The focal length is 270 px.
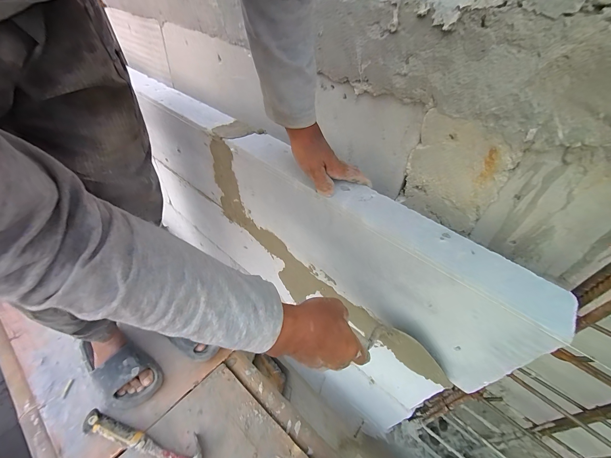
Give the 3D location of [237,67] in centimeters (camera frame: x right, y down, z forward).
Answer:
(-17.3, -41.4, 68.2)

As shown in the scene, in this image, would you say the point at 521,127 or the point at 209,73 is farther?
the point at 209,73

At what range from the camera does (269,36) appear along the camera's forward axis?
29.6 cm

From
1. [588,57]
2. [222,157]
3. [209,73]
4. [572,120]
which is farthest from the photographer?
[209,73]

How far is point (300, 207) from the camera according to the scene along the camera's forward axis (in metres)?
0.454

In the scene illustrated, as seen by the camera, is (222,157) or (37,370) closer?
(222,157)

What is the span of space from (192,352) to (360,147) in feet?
2.184

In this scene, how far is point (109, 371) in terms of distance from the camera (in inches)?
24.41

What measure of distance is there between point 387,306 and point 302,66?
36.1 centimetres

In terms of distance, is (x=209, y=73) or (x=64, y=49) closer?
(x=64, y=49)

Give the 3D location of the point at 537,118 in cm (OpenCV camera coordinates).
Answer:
(30.0, -14.3, 34.4)

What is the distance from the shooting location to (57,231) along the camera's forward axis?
16.1 cm

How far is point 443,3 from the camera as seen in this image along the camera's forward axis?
352mm

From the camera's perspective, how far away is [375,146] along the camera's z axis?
531mm

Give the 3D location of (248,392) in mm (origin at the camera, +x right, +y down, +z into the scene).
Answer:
(-143, 416, 675)

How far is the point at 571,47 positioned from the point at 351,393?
0.777m

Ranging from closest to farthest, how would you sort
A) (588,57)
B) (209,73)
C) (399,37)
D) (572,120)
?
1. (588,57)
2. (572,120)
3. (399,37)
4. (209,73)

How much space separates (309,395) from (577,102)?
1064 millimetres

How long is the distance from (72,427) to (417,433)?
80.3cm

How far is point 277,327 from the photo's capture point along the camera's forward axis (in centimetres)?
25.9

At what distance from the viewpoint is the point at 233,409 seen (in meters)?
0.642

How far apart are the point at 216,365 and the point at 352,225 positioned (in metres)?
0.584

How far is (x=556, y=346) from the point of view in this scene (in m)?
0.271
